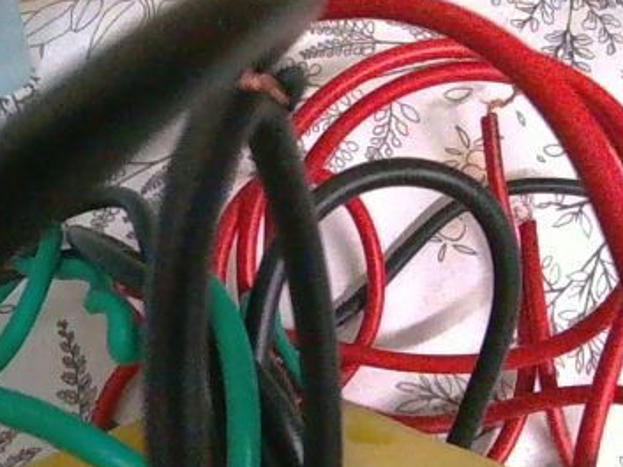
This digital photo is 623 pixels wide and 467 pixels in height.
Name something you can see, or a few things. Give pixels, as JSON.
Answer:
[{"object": "thin black cable", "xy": [200, 296]}]

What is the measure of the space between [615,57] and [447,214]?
6.1 cm

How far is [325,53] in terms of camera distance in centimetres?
14.7

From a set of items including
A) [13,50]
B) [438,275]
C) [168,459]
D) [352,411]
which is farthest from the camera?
[438,275]

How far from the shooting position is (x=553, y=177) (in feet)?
0.49

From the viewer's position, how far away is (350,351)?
0.391ft

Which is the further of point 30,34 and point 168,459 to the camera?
point 30,34

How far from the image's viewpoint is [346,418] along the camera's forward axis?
86mm

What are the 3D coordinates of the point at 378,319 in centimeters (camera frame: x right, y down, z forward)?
(1.2, 1.5, 12.5)

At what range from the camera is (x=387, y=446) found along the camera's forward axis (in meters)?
0.08

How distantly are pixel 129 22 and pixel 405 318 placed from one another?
0.08 meters

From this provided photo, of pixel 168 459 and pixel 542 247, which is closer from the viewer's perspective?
pixel 168 459

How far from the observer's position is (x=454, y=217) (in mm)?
138

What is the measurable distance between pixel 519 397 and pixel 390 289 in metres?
0.03

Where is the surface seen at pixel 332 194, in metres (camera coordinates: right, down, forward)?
(0.003, -0.005, 0.088)

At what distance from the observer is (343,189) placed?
8.8cm

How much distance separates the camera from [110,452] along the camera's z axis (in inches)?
2.48
